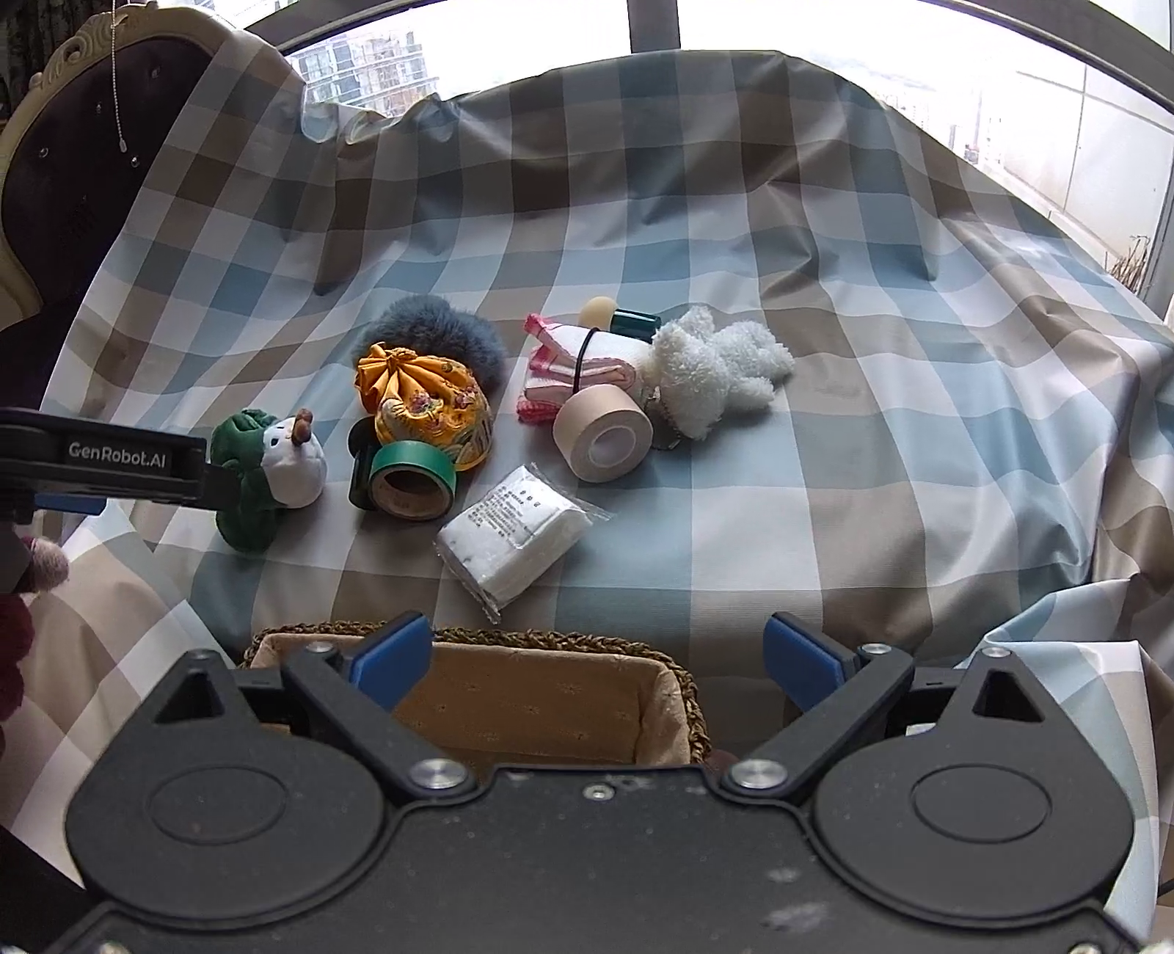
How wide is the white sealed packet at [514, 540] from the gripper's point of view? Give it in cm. 6.2 centimeters
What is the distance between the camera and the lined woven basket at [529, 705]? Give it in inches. 9.9 inches
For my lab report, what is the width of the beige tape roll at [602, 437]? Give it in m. 0.046 meters
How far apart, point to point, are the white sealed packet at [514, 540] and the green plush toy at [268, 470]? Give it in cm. 15.6 centimeters
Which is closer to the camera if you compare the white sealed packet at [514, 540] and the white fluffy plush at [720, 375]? the white sealed packet
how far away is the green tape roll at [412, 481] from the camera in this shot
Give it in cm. 28.6 centimeters
